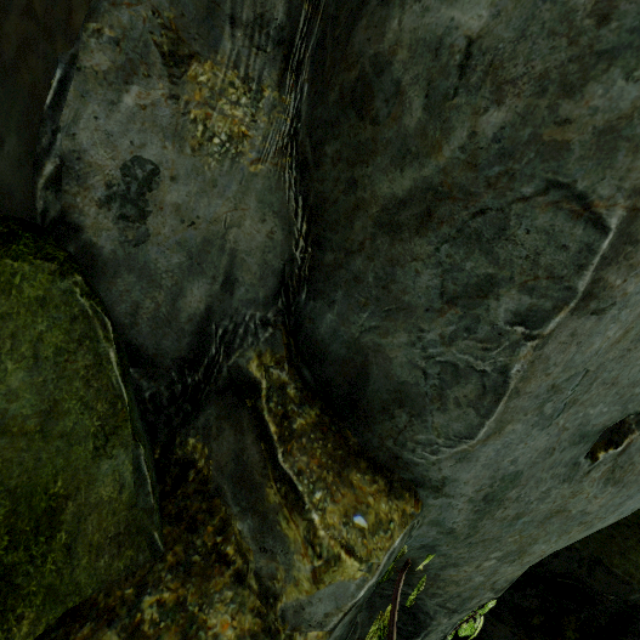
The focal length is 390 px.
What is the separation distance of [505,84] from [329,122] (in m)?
0.61

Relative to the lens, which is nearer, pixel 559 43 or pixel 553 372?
pixel 559 43

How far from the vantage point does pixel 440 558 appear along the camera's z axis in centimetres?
228

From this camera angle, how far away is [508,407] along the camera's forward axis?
1.50 meters

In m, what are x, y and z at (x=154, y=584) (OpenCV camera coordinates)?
(-0.59, 0.95, 1.39)

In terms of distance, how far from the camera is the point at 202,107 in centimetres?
149

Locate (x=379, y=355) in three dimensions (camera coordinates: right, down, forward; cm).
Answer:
(25, 15, 166)

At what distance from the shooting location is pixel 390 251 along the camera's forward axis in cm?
146

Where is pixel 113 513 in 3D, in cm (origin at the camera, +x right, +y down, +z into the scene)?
(-72, 68, 135)

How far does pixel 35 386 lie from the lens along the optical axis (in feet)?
3.99

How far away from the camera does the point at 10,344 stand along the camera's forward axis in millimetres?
1173

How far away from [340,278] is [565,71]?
944mm

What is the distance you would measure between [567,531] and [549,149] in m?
2.39

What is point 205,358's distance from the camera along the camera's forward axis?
1615 millimetres

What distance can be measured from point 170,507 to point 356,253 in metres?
1.28

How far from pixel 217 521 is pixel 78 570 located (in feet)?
1.62

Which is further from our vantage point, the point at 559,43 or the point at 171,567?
the point at 171,567

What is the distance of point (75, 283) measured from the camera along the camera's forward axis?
1271mm

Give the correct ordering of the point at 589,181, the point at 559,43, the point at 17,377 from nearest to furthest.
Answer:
the point at 559,43 < the point at 589,181 < the point at 17,377

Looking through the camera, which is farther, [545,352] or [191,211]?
[191,211]

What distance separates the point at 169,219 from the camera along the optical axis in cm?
143

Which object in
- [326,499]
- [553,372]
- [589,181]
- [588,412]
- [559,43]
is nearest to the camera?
[559,43]

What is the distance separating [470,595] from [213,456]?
227 cm
